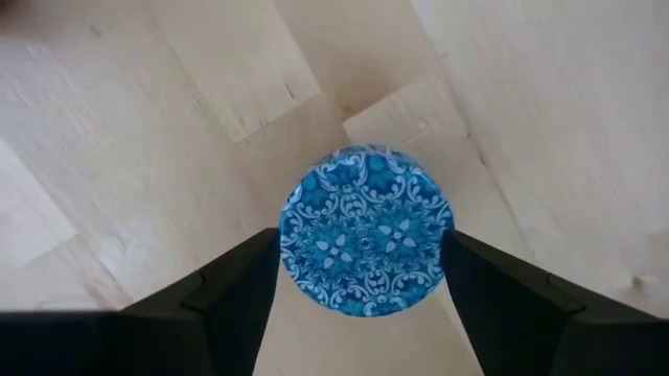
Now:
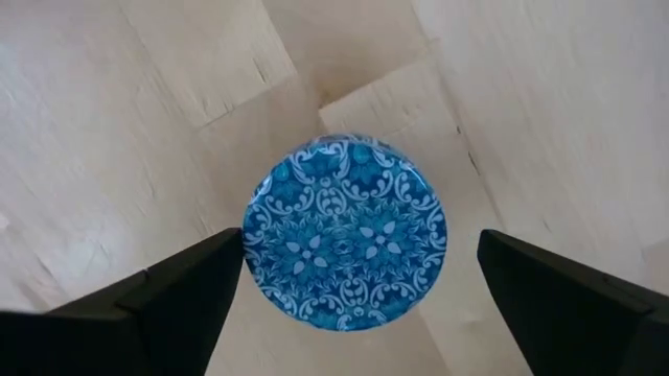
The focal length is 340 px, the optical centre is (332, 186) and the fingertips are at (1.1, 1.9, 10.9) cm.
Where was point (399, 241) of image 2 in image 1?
[414, 236]
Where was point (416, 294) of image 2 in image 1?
[431, 281]
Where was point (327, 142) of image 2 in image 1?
[347, 154]
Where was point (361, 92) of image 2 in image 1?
[379, 105]
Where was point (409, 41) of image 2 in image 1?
[420, 56]
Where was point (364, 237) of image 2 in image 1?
[383, 234]
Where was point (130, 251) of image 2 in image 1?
[178, 253]
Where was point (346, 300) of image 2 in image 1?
[370, 289]
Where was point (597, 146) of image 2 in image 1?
[597, 143]
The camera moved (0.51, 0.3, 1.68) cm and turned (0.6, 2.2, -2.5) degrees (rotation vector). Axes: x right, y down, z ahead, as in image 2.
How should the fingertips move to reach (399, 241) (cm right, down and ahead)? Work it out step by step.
Same point in image 1: (414, 236)
Lens distortion: small
Corrected for the turn = (414, 236) rotated by (-0.6, -2.2, 2.5) degrees = (398, 242)
Parallax in x = 398 - 399 = -1 px, too small to triangulate
Estimated depth ≈ 10.1 cm
Right of the camera = (x - centre x) · depth / focal length = (399 - 332) · 10.1 / 340 = 2.0 cm
Down from the camera = (y - centre y) · depth / focal length = (241 - 186) · 10.1 / 340 = 1.6 cm
From the fingertips = (right, down, depth) - fingertips = (2.0, 1.6, 10.1) - (1.1, 1.9, 10.9) = (0.9, -0.3, -0.8) cm
Between the fingers? yes
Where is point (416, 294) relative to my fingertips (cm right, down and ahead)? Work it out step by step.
Same point in image 1: (431, 281)
Lens distortion: small
Corrected for the turn = (431, 281) rotated by (-0.6, -2.2, 2.5) degrees = (413, 288)
Parallax in y = 288 - 294 = -6 px, too small to triangulate
Estimated depth ≈ 10.4 cm
Right of the camera = (x - centre x) · depth / focal length = (416 - 332) · 10.4 / 340 = 2.6 cm
Down from the camera = (y - centre y) · depth / focal length = (294 - 186) · 10.4 / 340 = 3.3 cm
From the fingertips = (right, down, depth) - fingertips = (2.6, 3.3, 10.4) - (1.1, 1.9, 10.9) = (1.5, 1.4, -0.5) cm
Between the fingers? maybe
